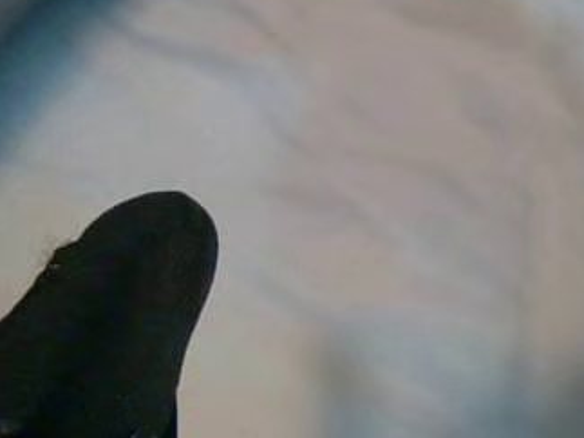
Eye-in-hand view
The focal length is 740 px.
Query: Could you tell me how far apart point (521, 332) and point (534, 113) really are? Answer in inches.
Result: Around 3.1 in.
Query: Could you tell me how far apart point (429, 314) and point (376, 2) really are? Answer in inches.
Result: Around 4.8 in.
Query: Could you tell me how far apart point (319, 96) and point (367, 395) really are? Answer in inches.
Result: Around 4.2 in.
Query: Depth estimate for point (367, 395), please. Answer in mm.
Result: Estimated at 235 mm.
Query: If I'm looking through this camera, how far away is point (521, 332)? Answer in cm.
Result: It's roughly 24.0 cm from the lens.
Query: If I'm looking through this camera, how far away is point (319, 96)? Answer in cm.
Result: Maybe 27.1 cm.
